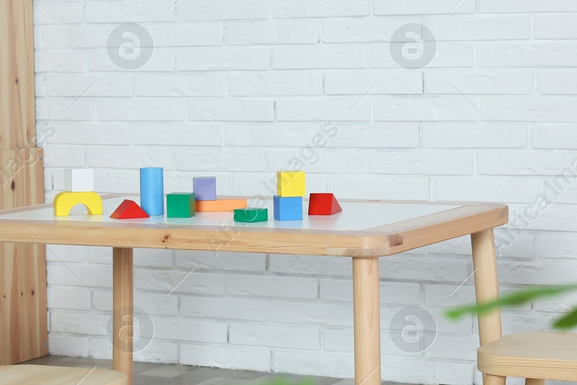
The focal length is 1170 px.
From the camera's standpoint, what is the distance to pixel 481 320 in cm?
263

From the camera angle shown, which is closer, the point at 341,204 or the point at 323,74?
the point at 341,204

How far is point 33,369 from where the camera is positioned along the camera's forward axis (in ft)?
7.09

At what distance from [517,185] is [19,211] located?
142cm

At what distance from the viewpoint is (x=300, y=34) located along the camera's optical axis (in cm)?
350

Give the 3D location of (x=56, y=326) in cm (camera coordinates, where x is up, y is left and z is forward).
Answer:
(-45, 78, 394)

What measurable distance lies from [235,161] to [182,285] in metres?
0.44

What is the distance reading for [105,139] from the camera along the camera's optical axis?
379 cm

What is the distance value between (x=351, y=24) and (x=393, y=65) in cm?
18

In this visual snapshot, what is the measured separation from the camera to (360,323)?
85.0 inches

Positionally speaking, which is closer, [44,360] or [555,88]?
[555,88]

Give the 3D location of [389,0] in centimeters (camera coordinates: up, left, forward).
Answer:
(55, -29, 338)

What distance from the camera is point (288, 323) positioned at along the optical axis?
360 cm

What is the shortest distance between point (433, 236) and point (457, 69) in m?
1.13

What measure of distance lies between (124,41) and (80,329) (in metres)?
0.97

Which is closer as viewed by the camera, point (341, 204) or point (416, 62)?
point (341, 204)

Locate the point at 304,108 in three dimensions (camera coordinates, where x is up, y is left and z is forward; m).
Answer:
(0.25, -0.05, 3.51)

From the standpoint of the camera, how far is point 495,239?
10.9 feet

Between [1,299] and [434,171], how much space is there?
1428 mm

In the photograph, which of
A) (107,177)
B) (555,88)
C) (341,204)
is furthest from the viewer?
(107,177)

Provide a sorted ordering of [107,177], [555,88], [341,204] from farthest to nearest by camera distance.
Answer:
1. [107,177]
2. [555,88]
3. [341,204]

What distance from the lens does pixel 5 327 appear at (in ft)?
12.2

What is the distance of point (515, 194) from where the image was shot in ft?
10.8
